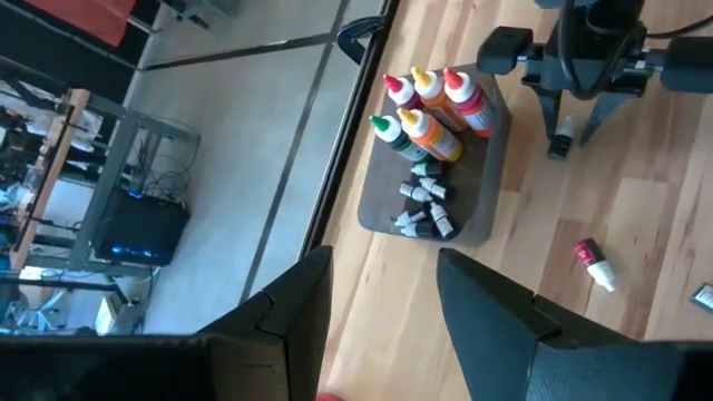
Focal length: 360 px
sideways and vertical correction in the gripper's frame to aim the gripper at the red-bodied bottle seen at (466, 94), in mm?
right by 98 mm, up by 35 mm
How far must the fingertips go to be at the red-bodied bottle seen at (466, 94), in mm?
304 mm
